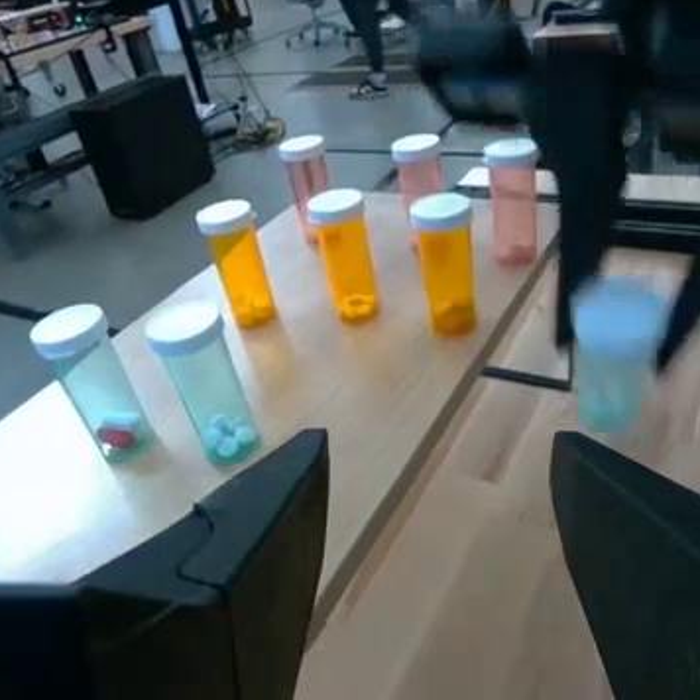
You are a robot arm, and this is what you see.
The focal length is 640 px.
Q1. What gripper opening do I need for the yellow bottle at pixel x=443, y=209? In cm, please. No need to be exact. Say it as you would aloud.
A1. two centimetres

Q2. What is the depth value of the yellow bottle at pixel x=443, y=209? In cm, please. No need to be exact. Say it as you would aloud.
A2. twenty-seven centimetres

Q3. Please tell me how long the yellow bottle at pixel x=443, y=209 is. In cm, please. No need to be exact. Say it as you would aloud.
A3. six centimetres

